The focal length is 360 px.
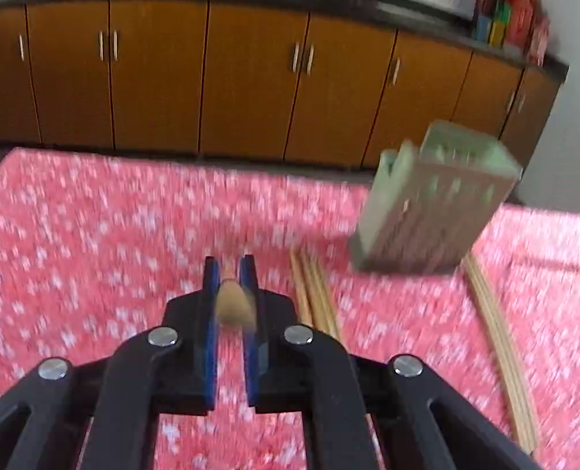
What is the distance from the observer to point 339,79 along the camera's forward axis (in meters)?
1.331

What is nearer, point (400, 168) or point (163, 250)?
point (400, 168)

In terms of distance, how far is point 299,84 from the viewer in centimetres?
132.4

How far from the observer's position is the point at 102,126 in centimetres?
130.7

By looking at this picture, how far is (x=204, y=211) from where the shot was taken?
370 millimetres

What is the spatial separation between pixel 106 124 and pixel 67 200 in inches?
46.84

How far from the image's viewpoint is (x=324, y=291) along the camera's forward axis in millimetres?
325

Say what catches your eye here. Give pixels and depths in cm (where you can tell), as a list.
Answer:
- floral red table (69, 265): 27.6 cm
- bamboo chopstick (233, 306)

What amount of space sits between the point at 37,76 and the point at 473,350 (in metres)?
1.622

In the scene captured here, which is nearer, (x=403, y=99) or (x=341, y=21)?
(x=341, y=21)

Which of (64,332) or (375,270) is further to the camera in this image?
(375,270)

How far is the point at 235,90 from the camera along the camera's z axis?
1.302 m

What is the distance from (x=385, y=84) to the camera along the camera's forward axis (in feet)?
4.497

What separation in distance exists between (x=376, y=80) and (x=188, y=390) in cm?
149.8

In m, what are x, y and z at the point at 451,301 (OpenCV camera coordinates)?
(0.173, 0.075, 0.347)

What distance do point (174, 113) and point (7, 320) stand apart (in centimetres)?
127.6

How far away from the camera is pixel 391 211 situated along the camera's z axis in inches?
11.82

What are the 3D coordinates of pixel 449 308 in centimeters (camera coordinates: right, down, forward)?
(16.7, 8.1, 33.9)
